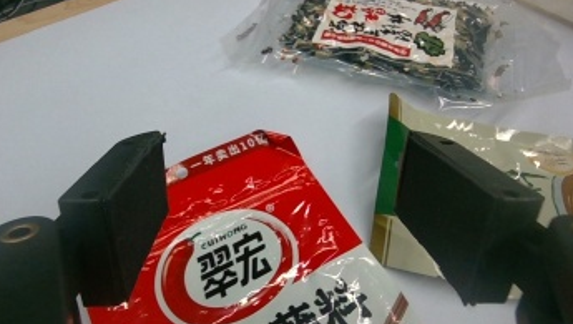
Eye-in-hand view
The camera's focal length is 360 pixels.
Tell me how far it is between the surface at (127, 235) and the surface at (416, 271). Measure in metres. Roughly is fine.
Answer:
Roughly 0.18 metres.
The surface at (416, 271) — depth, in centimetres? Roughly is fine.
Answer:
The surface at (416, 271) sits about 21 centimetres away.
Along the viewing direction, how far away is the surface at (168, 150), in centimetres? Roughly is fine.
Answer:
26 centimetres.
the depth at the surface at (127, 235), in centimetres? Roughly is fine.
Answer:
Somewhere near 8 centimetres.
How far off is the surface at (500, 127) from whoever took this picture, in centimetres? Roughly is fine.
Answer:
The camera is 29 centimetres from the surface at (500, 127).
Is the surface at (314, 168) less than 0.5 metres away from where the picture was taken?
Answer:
yes
